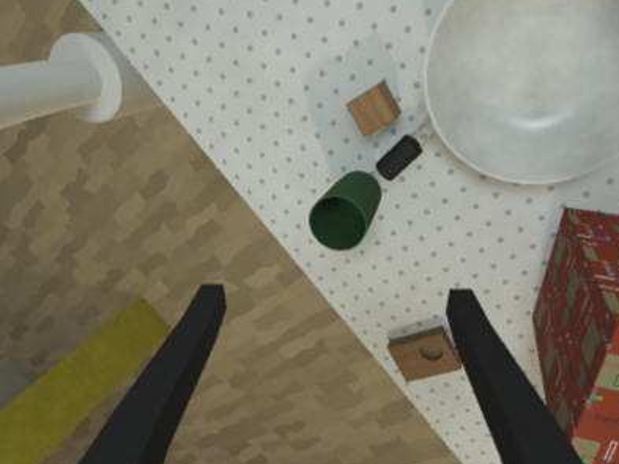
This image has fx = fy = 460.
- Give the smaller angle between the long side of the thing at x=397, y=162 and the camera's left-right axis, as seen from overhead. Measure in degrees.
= 49
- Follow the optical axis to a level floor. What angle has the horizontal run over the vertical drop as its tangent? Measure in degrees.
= 31
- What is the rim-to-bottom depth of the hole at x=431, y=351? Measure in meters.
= 0.006
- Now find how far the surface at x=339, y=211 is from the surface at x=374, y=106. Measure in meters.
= 0.114
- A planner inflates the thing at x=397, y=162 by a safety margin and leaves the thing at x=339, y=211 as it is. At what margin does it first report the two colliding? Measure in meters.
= 0.013
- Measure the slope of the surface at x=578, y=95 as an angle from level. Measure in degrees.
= 5
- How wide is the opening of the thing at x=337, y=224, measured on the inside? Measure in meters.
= 0.049
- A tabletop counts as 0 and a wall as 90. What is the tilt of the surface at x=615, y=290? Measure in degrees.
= 90
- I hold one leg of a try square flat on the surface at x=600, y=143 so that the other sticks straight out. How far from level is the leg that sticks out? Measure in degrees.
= 36
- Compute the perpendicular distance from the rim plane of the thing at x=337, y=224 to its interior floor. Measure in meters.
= 0.075
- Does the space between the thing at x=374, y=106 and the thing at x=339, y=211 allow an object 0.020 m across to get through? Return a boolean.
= true
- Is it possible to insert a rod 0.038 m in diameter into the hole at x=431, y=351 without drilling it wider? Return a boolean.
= false
